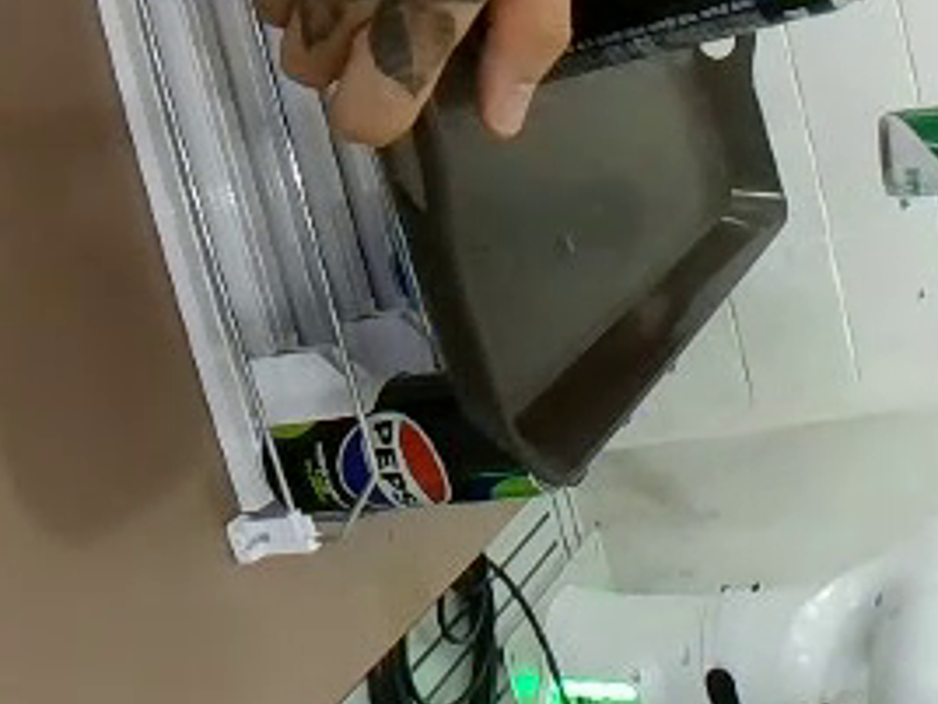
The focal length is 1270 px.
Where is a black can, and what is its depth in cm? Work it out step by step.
Pixel: (428, 457)
Edge pixels: (400, 380), (410, 506)
Apparent size = sqrt((410 - 400)^2 + (506 - 380)^2) = 126 px
Actual size ≈ 5.1 cm
Depth = focal length * actual size / apparent size = 1270 * 5.1 / 126 = 51.4 cm
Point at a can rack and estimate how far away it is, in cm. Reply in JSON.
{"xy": [274, 211], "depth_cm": 57.5}
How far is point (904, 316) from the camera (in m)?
2.053
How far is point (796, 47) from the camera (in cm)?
199.8
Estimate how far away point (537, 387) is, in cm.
49.4
